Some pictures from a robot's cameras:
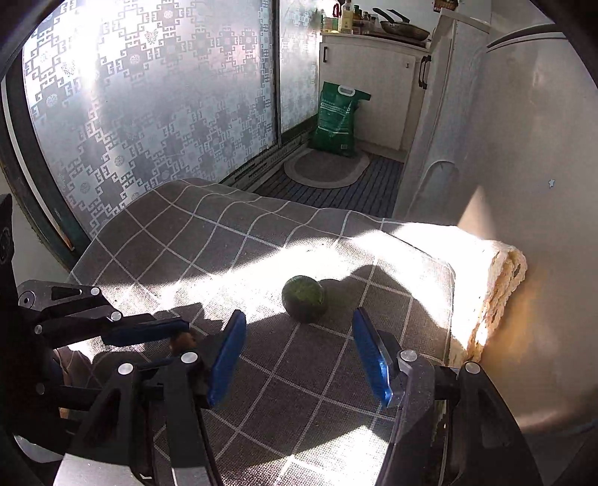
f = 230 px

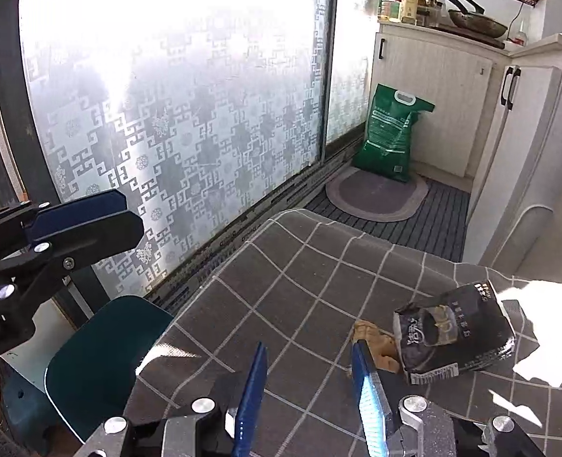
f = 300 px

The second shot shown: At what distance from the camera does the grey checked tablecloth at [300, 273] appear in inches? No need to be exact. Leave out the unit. 9
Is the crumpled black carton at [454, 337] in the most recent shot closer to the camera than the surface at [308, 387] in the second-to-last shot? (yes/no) No
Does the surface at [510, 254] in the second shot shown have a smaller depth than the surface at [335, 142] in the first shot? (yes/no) Yes
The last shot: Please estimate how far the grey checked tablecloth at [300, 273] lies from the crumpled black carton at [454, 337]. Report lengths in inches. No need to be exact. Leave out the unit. 5
